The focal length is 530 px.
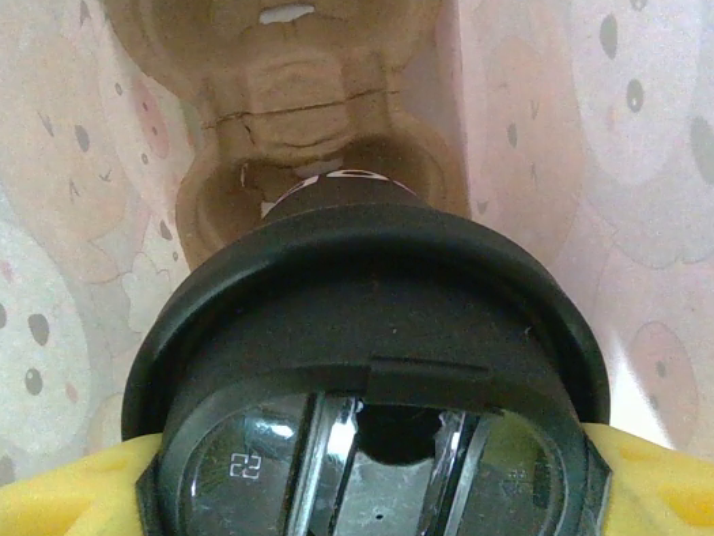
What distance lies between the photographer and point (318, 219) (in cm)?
8.5

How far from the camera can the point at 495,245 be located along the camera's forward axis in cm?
8.4

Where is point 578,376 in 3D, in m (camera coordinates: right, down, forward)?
(0.039, 0.019, 0.092)

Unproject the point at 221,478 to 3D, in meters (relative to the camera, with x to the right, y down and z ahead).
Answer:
(-0.020, 0.031, 0.078)

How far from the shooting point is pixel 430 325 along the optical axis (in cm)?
7.6

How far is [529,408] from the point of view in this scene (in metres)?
0.072

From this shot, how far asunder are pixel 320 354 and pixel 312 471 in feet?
0.068

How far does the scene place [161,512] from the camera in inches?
3.34

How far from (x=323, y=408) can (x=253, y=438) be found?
0.011 m

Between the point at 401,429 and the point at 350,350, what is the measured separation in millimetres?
16

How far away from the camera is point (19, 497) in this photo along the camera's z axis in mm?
72

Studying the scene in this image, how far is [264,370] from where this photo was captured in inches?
2.74

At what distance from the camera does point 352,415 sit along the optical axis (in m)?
0.076

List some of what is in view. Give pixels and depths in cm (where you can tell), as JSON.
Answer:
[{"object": "black-lidded coffee cup", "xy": [366, 333], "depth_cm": 7.3}, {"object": "cardboard cup carrier", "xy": [284, 48]}]
